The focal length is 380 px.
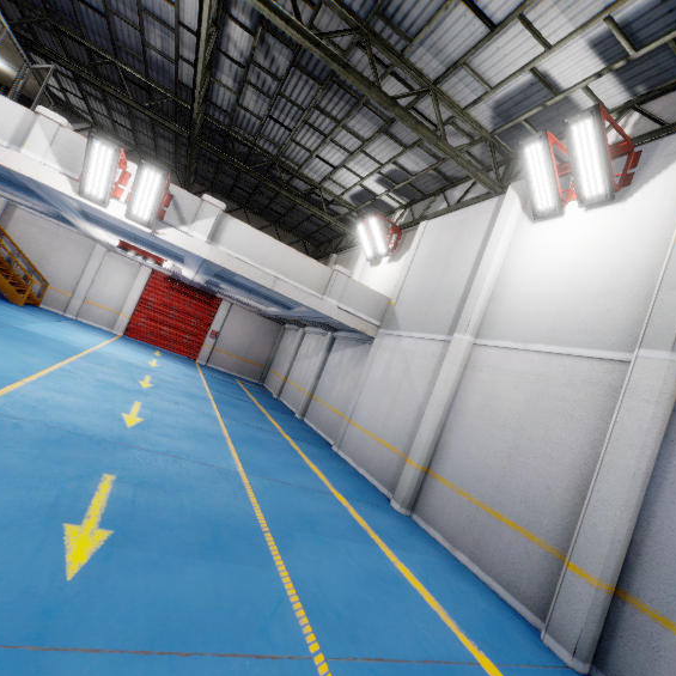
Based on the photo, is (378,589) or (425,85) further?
(425,85)

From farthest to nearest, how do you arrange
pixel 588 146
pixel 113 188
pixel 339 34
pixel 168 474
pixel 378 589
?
pixel 113 188 > pixel 339 34 > pixel 588 146 > pixel 168 474 > pixel 378 589

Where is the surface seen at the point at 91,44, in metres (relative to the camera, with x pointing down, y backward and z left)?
(-9.29, -12.56, 7.81)

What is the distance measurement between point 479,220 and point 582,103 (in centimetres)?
312

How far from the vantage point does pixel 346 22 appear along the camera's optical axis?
7.97 metres

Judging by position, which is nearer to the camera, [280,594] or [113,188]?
[280,594]

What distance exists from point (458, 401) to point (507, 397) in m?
1.24

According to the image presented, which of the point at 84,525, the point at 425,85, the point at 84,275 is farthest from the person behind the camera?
the point at 84,275

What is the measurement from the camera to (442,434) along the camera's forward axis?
323 inches

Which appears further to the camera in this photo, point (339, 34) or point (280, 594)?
point (339, 34)

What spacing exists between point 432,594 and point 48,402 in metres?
6.79

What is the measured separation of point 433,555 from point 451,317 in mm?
5353

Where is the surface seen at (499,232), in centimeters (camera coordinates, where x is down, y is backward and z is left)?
(-242, -878, -374)

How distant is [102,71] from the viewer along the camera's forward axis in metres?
14.1

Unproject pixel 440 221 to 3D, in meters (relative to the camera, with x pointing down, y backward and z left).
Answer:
(-3.55, -11.75, -3.18)

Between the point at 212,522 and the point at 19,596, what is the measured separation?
218cm

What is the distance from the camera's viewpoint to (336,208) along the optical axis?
57.3 feet

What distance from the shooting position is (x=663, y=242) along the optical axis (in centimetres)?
572

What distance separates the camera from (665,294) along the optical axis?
5.19m

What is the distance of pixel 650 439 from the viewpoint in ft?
15.5

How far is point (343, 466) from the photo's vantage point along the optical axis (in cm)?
1039

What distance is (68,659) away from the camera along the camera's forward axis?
7.83ft

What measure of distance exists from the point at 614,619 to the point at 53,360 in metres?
11.8
